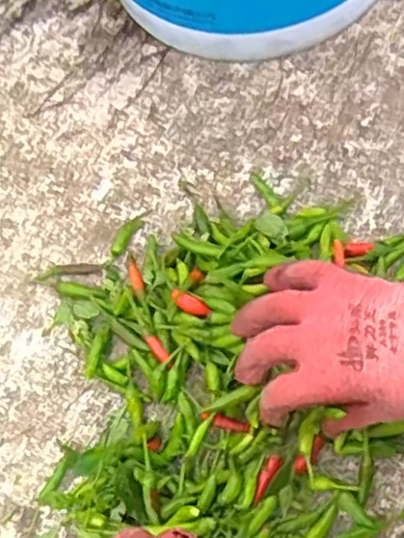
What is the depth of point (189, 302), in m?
0.454
